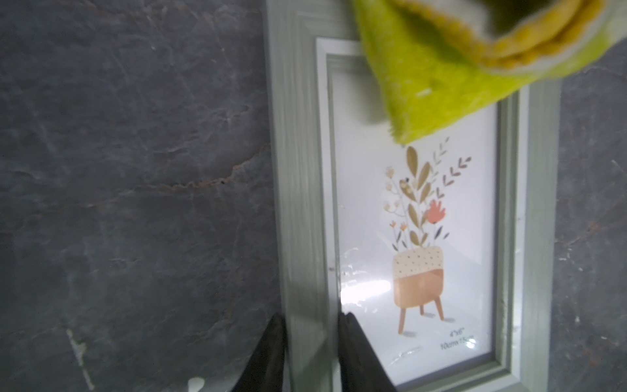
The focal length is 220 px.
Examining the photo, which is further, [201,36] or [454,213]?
[454,213]

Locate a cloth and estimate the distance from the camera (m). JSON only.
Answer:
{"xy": [424, 67], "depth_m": 0.075}

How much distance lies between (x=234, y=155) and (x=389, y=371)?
122 millimetres

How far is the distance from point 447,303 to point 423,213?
4.8 cm

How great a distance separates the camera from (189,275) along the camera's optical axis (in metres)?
0.091

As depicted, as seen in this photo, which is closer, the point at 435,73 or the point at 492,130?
the point at 435,73

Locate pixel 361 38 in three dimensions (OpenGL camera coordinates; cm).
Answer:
(1.9, 5.6, -8.2)

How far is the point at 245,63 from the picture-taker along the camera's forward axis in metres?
0.089

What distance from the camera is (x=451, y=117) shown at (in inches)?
3.25

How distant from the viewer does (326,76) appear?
0.277 feet

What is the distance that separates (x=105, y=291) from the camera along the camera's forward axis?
8.5 centimetres

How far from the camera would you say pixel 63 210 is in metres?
0.080

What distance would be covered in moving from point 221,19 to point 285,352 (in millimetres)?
124

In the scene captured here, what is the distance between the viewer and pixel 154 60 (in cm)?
8.2

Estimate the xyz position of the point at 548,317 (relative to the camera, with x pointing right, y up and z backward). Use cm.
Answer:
(13.4, -6.3, -12.3)

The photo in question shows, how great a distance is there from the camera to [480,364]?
12.1 centimetres

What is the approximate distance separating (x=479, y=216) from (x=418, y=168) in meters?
0.044

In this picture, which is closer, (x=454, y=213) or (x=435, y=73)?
(x=435, y=73)
